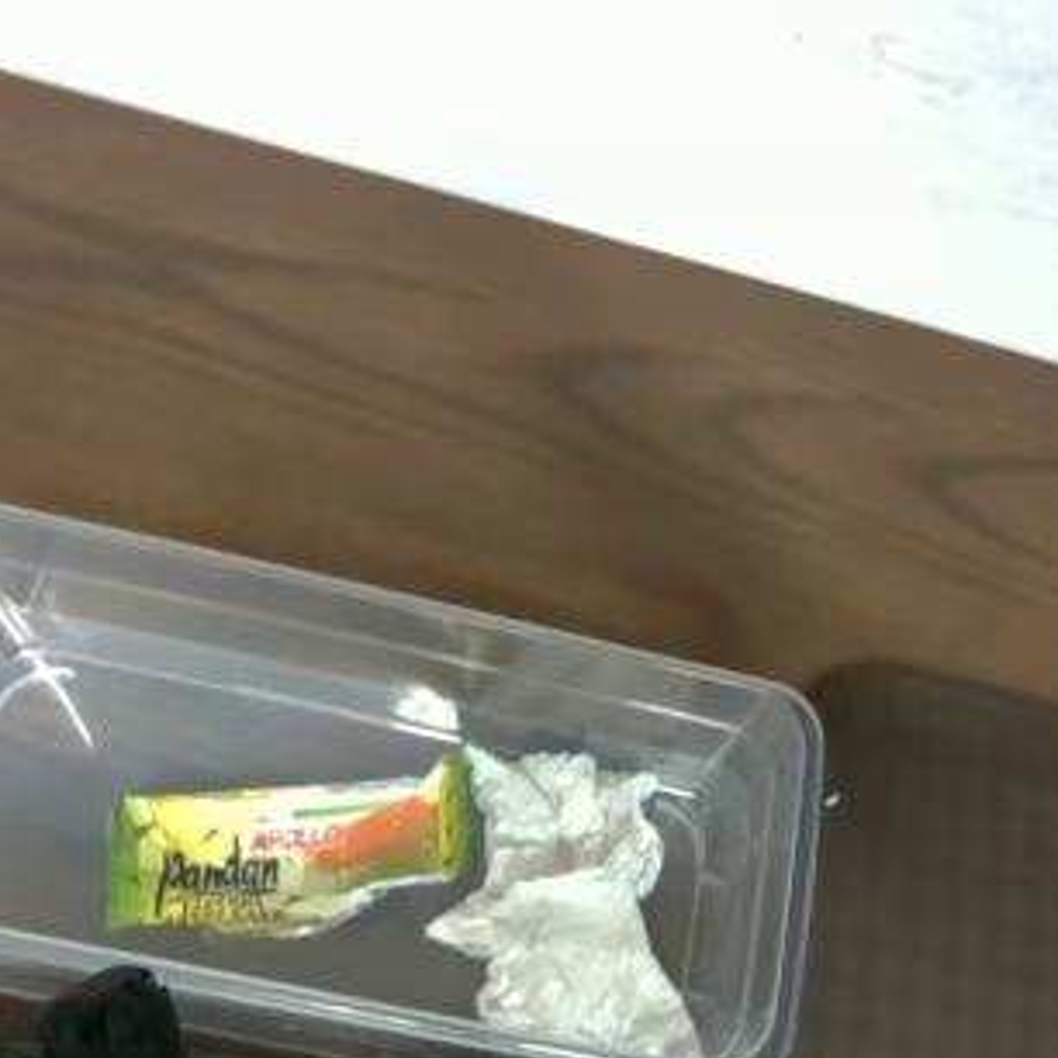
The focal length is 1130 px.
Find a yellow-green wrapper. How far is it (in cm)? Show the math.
Location: (261, 862)
Edge pixels: (109, 880), (472, 829)
Size in the image = √((472 - 109)² + (880 - 829)²) = 367 px
True size ≈ 13.0 cm
Distance from the camera = focal length · true size / size in the image = 1130 · 13.0 / 367 = 40.0 cm
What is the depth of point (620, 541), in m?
0.529
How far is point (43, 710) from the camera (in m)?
0.435
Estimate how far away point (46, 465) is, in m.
0.491
